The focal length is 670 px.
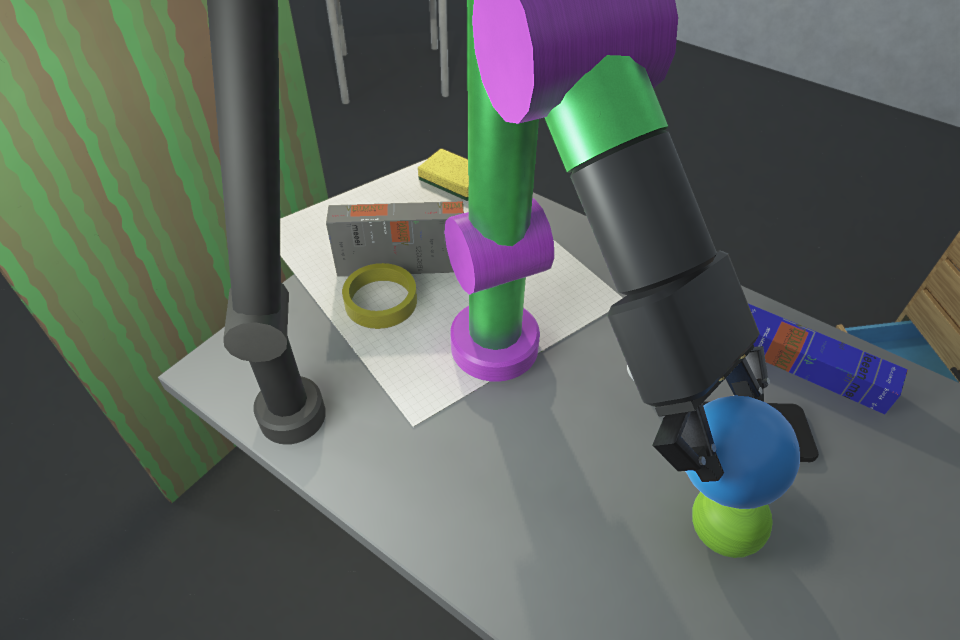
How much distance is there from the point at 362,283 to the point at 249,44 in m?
0.480

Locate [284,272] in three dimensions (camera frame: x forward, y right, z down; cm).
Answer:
(141.5, -41.2, -10.0)

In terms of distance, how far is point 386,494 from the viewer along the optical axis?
0.691 meters

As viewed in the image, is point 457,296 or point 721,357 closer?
point 721,357

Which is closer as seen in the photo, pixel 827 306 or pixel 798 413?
pixel 798 413

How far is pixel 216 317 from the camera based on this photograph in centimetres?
131.2

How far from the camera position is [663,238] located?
364mm

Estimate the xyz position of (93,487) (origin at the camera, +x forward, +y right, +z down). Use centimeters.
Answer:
(148.1, -85.2, 36.9)

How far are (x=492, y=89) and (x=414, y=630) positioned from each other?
1159mm

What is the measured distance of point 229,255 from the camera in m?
0.555

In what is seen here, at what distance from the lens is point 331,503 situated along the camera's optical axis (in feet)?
2.244

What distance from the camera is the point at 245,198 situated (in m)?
0.502

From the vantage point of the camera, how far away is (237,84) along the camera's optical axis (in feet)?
1.432

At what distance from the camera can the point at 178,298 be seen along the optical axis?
1.213 metres

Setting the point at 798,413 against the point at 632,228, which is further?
the point at 798,413

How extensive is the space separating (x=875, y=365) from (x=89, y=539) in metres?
1.473

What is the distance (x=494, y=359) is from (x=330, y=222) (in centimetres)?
26.8
